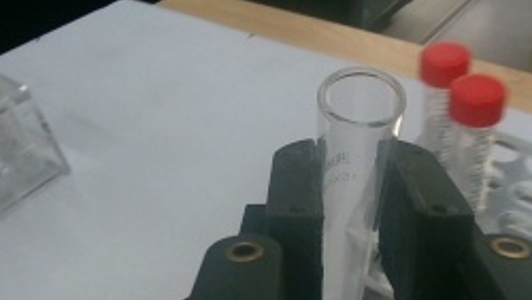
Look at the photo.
Please work out how wide the red screw cap at (477,90) is. Measure in cm. Digits only. 1.8
what depth is the red screw cap at (477,90) at
Measure in cm. Digits only. 16.7
